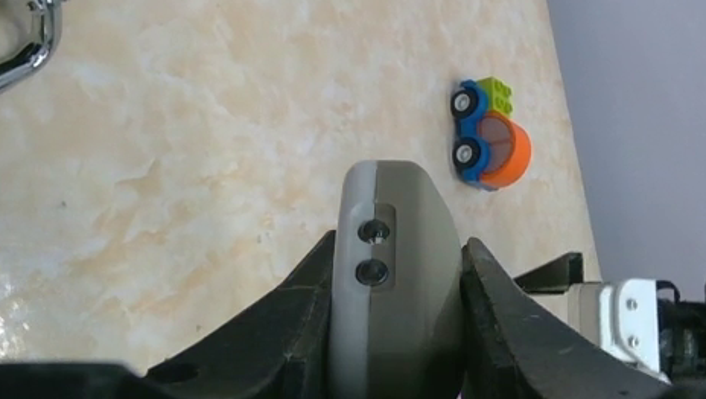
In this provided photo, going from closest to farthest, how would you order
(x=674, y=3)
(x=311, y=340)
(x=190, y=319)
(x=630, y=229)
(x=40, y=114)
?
(x=311, y=340)
(x=40, y=114)
(x=190, y=319)
(x=674, y=3)
(x=630, y=229)

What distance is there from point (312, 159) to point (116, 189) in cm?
14.4

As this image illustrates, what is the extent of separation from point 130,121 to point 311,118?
5.32 inches

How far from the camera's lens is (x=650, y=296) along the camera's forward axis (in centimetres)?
35.3

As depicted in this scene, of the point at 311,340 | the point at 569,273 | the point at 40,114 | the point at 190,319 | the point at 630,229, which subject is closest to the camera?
the point at 311,340

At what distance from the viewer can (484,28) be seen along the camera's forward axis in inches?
26.33

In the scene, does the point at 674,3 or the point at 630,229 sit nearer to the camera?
the point at 674,3

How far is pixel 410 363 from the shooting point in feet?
0.320

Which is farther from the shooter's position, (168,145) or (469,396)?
(168,145)

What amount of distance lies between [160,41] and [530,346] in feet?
1.023

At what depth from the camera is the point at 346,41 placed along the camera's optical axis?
48.0cm

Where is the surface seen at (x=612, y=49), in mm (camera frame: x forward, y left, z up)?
(850, -349, 201)

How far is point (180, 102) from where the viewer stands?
1.172 feet

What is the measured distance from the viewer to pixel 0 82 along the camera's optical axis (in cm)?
27.6

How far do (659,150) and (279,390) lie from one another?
868 mm

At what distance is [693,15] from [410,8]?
44.5cm

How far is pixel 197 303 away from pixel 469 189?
314 millimetres

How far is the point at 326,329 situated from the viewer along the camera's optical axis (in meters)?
0.100

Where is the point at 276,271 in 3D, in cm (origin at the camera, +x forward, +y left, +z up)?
(39.4, 4.4, -4.2)

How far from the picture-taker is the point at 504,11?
0.720 metres

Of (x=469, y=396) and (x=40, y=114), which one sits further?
(x=40, y=114)

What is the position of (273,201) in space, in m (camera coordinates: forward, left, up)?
(0.400, 0.047, -0.001)

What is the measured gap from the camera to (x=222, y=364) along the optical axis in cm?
8.0
